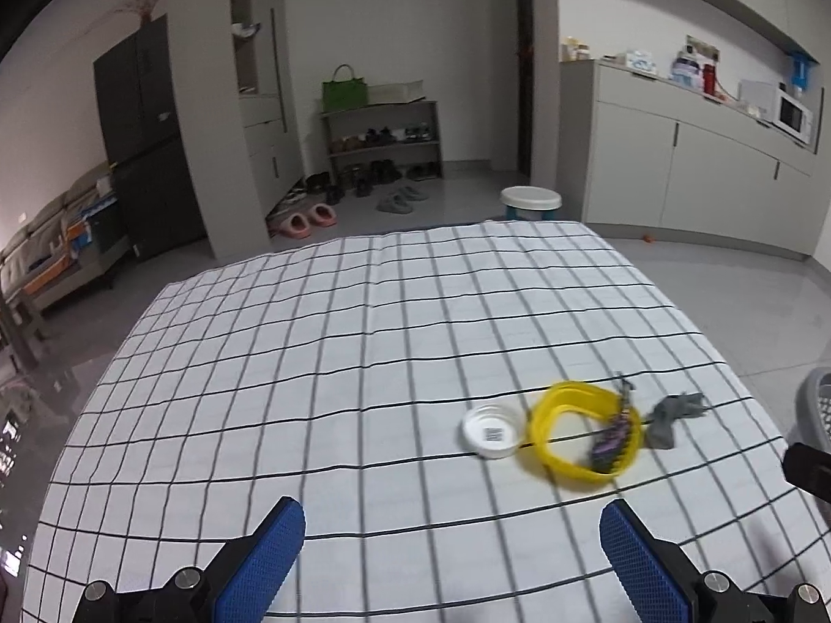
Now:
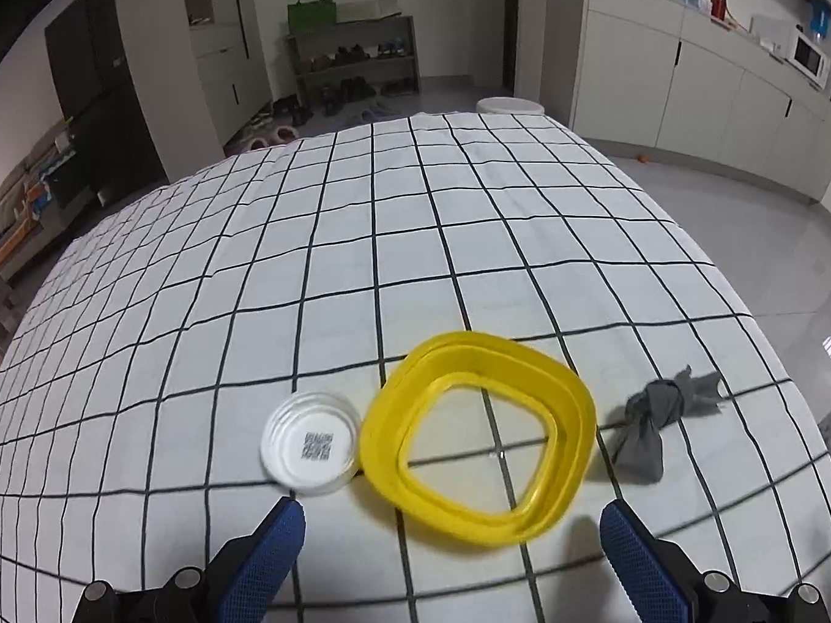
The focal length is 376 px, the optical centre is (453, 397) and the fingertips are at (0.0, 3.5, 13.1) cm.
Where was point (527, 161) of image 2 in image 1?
[575, 267]
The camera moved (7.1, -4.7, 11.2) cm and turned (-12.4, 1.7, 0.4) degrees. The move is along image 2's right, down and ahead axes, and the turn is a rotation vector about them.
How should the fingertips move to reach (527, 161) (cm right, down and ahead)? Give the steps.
Match in image 1: (575, 267)
Lens distortion: too large to triangulate
Estimated depth ≈ 25.8 cm
Right of the camera ≈ 6.1 cm
Down from the camera ≈ -19.2 cm
From the fingertips = (right, down, depth) - fingertips = (6.1, -19.2, 25.8) - (0.0, 3.5, 13.1) = (6.1, -22.7, 12.7) cm
Would closing now pinch that exact spot? no
